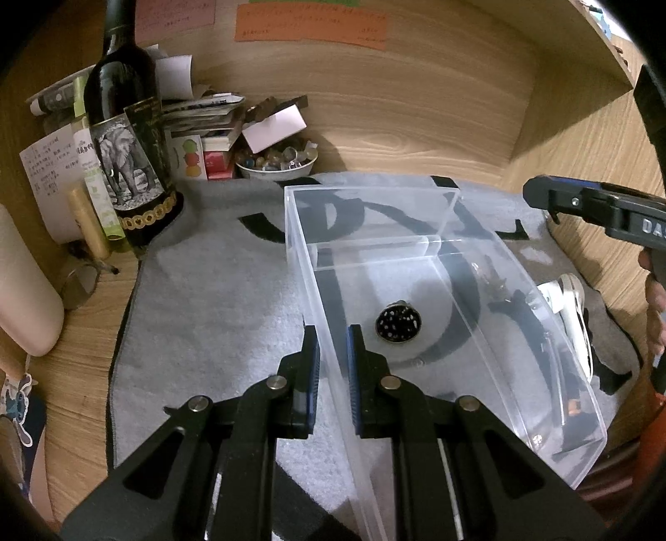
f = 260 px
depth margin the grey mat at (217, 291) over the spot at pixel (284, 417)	5.2 in
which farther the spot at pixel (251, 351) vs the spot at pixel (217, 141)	the spot at pixel (217, 141)
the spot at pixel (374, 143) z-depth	14.5 in
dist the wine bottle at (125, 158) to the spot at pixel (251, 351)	7.2 in
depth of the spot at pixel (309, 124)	13.0 in
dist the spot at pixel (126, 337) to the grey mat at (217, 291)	3.7 in
